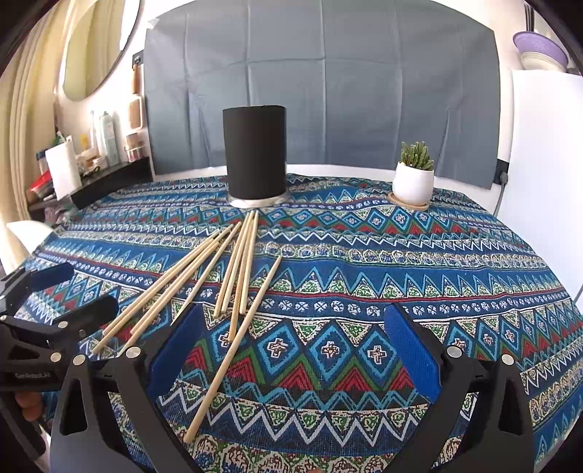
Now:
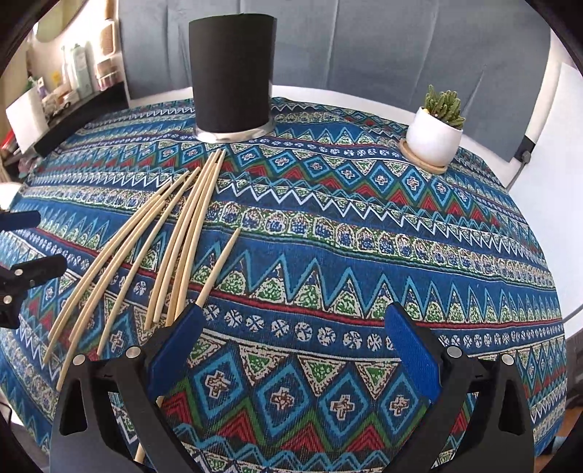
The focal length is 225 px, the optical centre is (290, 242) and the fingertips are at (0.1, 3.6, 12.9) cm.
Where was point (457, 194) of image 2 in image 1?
[437, 218]
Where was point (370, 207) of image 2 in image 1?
[370, 237]
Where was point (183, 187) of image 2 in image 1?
[230, 234]
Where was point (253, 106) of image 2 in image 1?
[274, 179]
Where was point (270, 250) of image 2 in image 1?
[305, 266]
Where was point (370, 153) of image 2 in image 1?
[365, 204]
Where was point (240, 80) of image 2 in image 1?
[265, 159]
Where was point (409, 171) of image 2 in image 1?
[396, 210]
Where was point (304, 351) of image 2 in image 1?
[340, 317]
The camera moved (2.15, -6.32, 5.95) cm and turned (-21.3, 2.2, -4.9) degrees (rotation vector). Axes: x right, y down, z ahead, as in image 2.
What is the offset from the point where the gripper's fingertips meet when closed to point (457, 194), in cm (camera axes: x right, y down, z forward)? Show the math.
Same point in image 1: (437, 218)
Lens distortion: too large to triangulate
Depth by eye ~ 20.4 cm
Right of the camera ~ 19.5 cm
Down from the camera ~ -5.6 cm
Offset = (right, down, depth) - fingertips = (19.5, -5.6, 20.4) - (0.1, 3.6, 12.9) = (19.4, -9.2, 7.5) cm
Between the fingers? no
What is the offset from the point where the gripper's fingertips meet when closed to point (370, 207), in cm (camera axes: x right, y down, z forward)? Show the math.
Same point in image 1: (370, 237)
Lens distortion: small
Without the rotation = (370, 237) rotated by (21.3, -2.2, 4.9) degrees = (370, 157)
Shift in y = 157 - 207 = -50 px
Pixels from centre = 157 - 242 = -85 px
Depth = (focal length * move down - pixels from centre * move ahead) / shift = (225 * (-6.32) - (-85) * 5.95) / (-50) = (-1422 - (-505.75)) / (-50) = -916.25 / (-50) = 18.3 cm
Right of the camera ~ 6.8 cm
Down from the camera ~ -3.0 cm
Offset = (right, down, depth) - fingertips = (6.8, -3.0, 18.3) - (0.1, 3.6, 12.9) = (6.7, -6.6, 5.4) cm
Between the fingers? no
